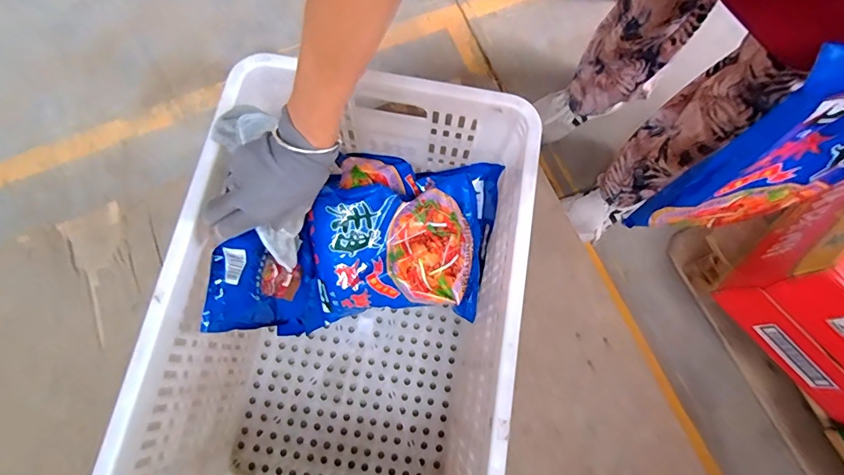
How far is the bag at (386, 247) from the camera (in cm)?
62.8
